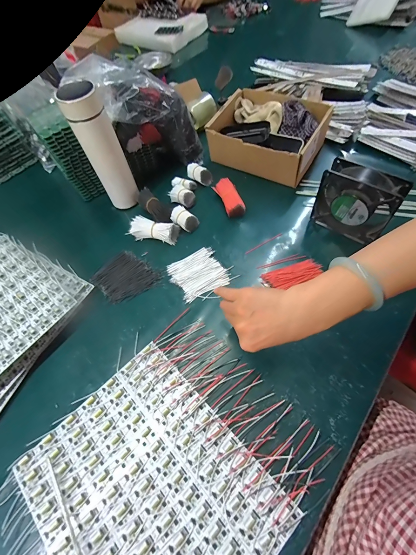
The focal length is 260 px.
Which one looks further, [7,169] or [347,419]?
[7,169]

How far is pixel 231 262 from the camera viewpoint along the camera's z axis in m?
0.485

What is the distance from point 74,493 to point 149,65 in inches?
42.91

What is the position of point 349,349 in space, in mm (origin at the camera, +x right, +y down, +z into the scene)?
(210, 106, 387)

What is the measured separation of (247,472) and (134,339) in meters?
0.246

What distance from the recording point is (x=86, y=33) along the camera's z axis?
1954 millimetres

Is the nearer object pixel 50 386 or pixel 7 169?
pixel 50 386

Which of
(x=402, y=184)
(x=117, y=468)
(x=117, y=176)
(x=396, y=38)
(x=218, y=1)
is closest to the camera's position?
(x=117, y=468)

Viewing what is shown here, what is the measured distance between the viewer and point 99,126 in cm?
43.0

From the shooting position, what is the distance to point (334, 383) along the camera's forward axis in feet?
1.201

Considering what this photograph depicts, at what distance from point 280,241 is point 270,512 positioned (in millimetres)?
396

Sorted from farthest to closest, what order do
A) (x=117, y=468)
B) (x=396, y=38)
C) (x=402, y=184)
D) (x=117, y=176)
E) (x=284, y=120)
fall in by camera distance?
1. (x=396, y=38)
2. (x=284, y=120)
3. (x=117, y=176)
4. (x=402, y=184)
5. (x=117, y=468)

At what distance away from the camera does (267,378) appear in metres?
0.372

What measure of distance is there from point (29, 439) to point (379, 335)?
527mm

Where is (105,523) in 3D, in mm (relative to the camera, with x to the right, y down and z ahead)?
(-123, 297, 317)

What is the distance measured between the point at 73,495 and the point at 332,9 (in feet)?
4.931

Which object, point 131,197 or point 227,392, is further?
point 131,197

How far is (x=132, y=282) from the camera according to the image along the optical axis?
482mm

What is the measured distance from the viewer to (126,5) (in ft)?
5.859

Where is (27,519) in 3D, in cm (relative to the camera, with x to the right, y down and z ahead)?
(-22.8, 30.5, 33.0)

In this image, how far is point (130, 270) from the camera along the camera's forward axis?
1.628ft

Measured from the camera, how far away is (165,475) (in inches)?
13.21

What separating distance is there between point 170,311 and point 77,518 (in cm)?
28.6
